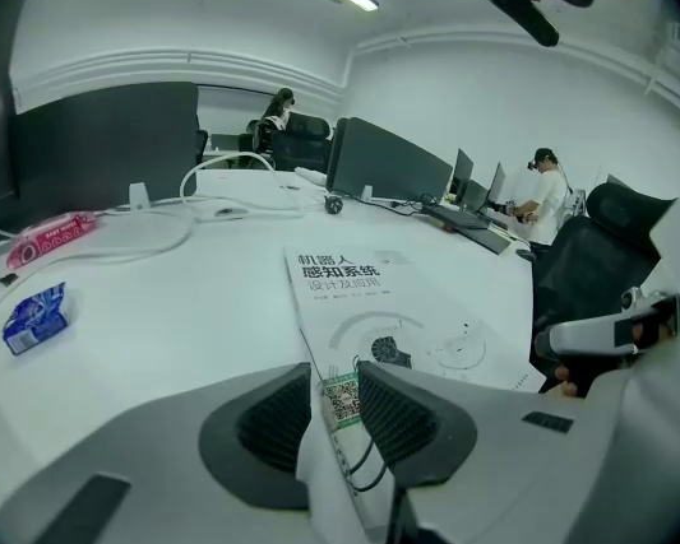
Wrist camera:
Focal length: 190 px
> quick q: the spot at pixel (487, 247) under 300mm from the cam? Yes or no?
no
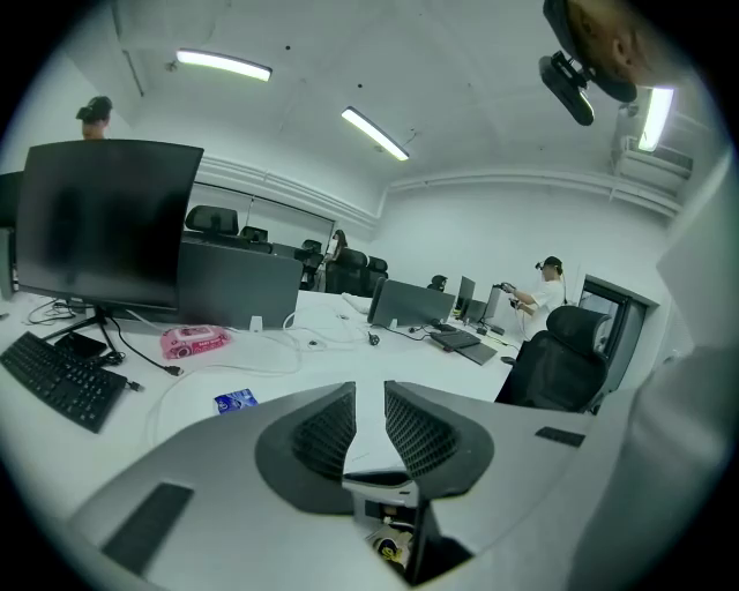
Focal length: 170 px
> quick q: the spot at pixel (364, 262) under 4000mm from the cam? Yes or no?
yes
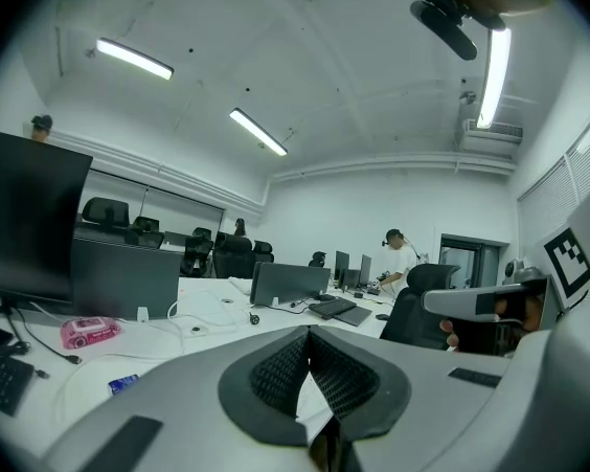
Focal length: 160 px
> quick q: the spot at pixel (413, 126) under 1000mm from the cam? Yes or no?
no
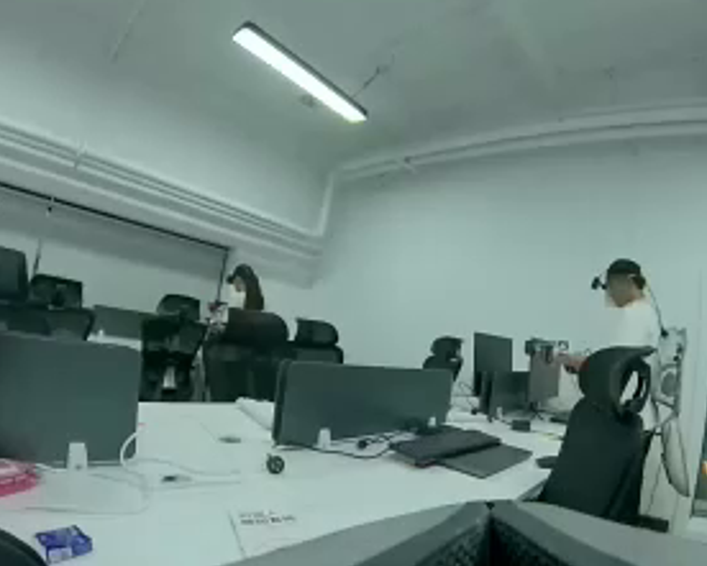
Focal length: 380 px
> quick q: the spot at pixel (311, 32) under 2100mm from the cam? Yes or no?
no
